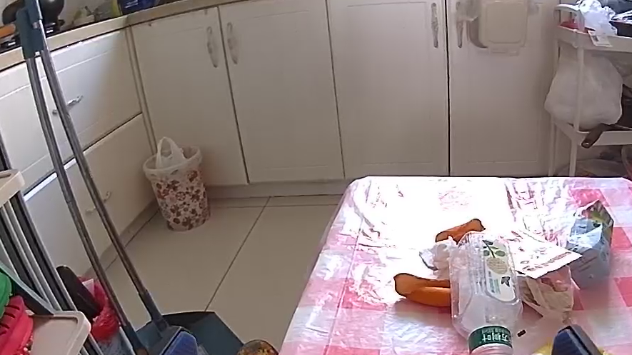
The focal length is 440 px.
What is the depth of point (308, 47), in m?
1.37
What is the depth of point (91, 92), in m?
1.20
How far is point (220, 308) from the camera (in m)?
1.15
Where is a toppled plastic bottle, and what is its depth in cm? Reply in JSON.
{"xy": [484, 296], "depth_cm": 38.9}
